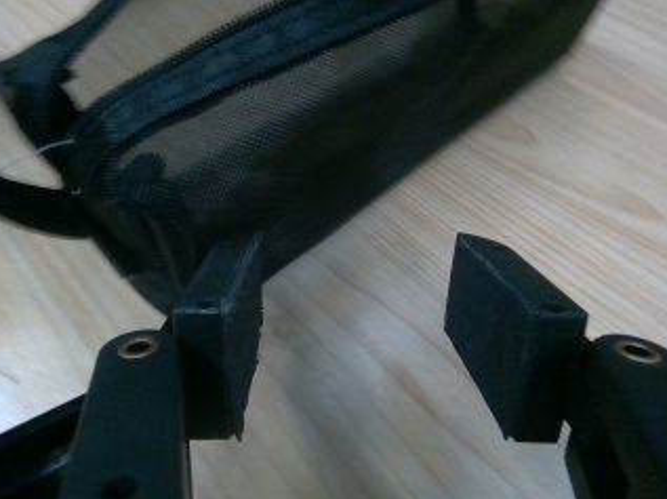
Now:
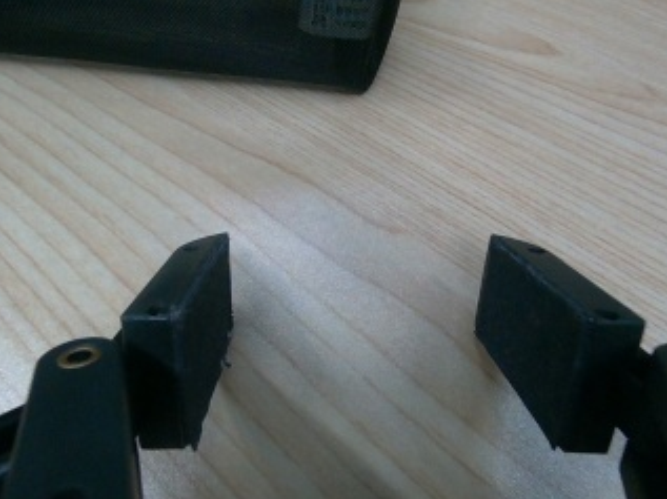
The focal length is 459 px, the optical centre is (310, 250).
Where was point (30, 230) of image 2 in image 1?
hidden
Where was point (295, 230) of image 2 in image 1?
[398, 379]
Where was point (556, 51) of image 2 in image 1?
[659, 215]
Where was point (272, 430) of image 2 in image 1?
out of view
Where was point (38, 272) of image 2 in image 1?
hidden
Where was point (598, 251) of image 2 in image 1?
out of view
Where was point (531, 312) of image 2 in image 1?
on the gripper
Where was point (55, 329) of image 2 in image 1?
hidden
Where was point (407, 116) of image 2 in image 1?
hidden
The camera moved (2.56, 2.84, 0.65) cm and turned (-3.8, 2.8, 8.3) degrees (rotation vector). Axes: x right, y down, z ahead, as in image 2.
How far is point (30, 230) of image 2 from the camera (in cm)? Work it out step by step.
In image 1: hidden, so can't triangulate
Estimated depth ≈ 12.0 cm
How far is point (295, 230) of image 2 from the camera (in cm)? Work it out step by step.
In image 1: (398, 379)
Lens distortion: small
Without the rotation = (398, 379) rotated by (3.8, -2.8, -8.3) degrees = (389, 334)
Shift in y = 334 − 230 = 104 px
Pixels from centre = 334 − 250 = 84 px
Depth = (focal length × move down − pixels from centre × move ahead) / shift = (459 × 2.84 − 84 × 0.65) / 104 = (1303.56 − 54.6) / 104 = 1248.96 / 104 = 12.0 cm
